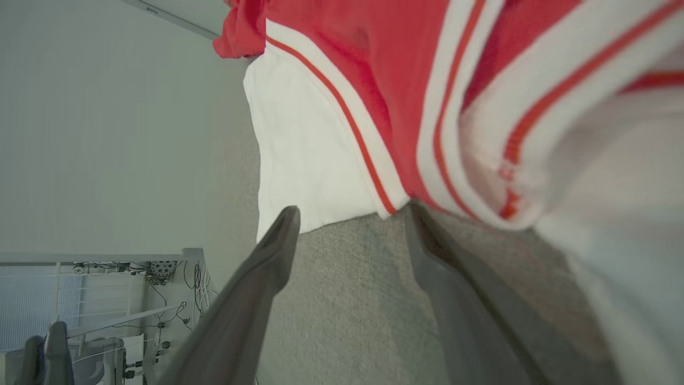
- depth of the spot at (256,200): 21.8cm
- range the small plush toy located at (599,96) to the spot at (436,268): no small plush toy in this image
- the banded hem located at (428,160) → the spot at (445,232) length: 3.6cm
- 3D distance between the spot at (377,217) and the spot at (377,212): 0.2cm
